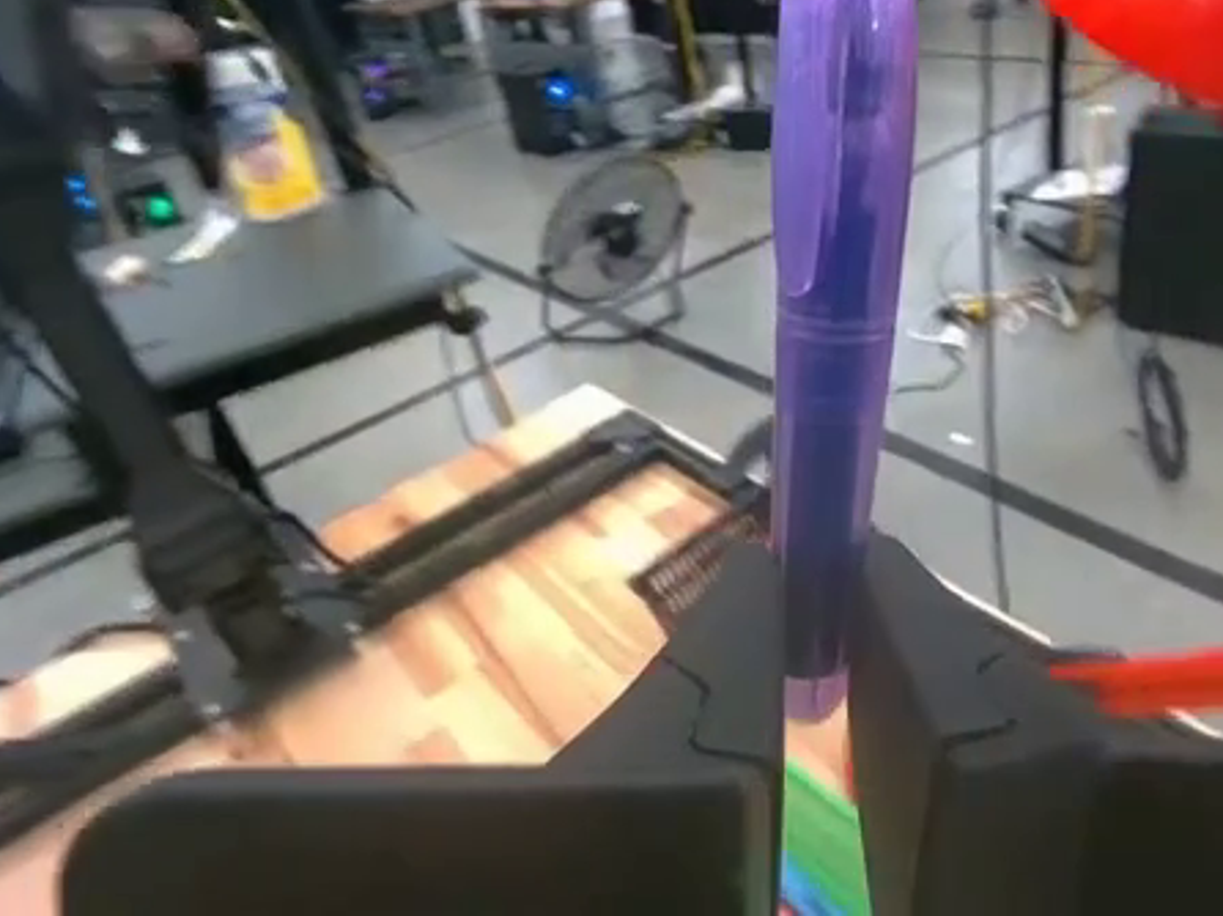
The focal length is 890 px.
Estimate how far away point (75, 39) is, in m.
0.232
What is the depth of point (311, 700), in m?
0.661
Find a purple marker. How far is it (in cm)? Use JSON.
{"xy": [845, 56], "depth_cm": 8.1}
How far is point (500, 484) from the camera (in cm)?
83.5
